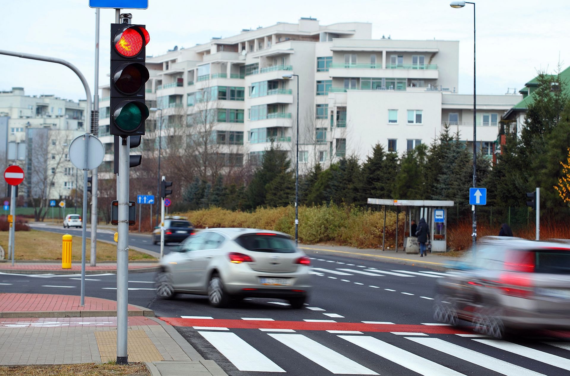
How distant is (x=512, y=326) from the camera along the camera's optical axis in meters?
10.5

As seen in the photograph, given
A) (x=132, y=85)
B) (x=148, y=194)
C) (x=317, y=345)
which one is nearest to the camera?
(x=132, y=85)

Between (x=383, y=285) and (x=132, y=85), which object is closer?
(x=132, y=85)

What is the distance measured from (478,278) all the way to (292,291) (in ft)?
13.4

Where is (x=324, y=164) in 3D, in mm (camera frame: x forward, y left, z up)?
(76562, -4047, 2382)

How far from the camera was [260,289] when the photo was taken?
45.8ft

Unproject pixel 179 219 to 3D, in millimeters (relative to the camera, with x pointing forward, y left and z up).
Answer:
(44312, 6266, -1874)

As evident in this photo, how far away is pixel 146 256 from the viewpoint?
30734mm

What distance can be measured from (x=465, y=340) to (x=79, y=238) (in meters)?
42.7

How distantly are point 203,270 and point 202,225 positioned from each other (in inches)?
2086

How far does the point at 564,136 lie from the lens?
33.9 metres

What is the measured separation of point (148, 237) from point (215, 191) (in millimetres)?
14172

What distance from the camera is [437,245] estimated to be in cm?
3609

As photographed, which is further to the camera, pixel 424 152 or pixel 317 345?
pixel 424 152

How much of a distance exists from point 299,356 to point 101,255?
79.9 feet

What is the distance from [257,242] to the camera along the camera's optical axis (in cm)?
1439

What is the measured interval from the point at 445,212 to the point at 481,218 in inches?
138

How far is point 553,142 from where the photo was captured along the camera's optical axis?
3425 cm

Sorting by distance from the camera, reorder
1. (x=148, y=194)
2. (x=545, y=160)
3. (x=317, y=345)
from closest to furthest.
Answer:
(x=317, y=345)
(x=545, y=160)
(x=148, y=194)

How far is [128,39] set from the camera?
7.75 m

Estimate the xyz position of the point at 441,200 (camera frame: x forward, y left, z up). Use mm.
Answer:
(39531, -8303, -662)

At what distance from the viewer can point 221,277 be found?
14.0 meters

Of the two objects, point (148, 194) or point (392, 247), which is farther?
point (148, 194)
